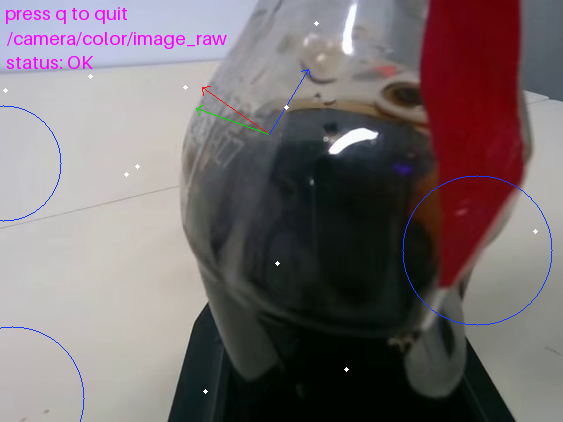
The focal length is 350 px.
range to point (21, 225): 8.7 inches
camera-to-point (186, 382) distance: 2.4 inches
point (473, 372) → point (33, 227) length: 9.8 inches
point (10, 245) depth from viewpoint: 8.1 inches
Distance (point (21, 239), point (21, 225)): 0.6 inches
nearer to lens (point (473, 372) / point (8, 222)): Point (473, 372)
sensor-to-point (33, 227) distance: 8.6 inches
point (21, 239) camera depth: 8.3 inches
